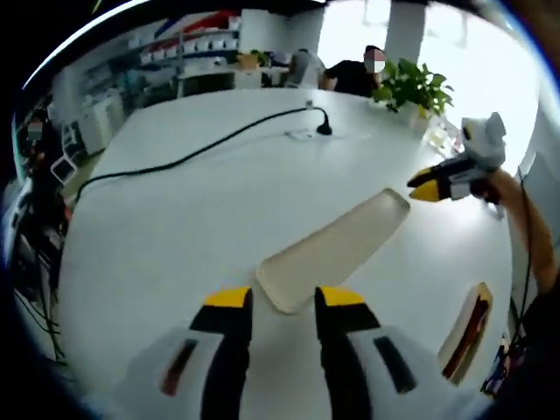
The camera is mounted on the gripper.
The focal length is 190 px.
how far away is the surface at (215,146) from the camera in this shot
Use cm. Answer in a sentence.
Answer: The surface at (215,146) lies at roughly 29.3cm from the camera.
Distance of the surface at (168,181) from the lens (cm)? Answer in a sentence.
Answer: From the lens, the surface at (168,181) is about 21.7cm away.
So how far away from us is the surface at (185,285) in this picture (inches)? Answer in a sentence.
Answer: The camera is separated from the surface at (185,285) by 5.1in.
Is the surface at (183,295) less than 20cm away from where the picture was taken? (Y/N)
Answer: Y
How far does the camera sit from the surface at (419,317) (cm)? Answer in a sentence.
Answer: Measured from the camera, the surface at (419,317) is 12.4cm away.
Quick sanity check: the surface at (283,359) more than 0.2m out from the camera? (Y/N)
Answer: N
